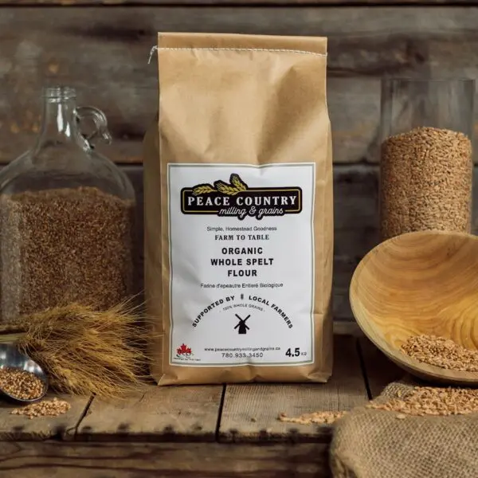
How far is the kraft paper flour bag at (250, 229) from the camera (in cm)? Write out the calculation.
Opposite edges: (239, 35), (237, 382)
Actual size ≈ 38.9 cm
Size in the image = √((239 - 237)² + (382 - 35)²) = 347 px
Focal length ≈ 1290 px
Distance = focal length × actual size / size in the image = 1290 × 38.9 / 347 = 144.6 cm
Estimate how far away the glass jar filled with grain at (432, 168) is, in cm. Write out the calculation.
Opposite edges: (427, 78), (425, 230)
Actual size ≈ 18.3 cm
Size in the image = √((427 - 425)² + (230 - 78)²) = 152 px
Distance = focal length × actual size / size in the image = 1290 × 18.3 / 152 = 155.3 cm
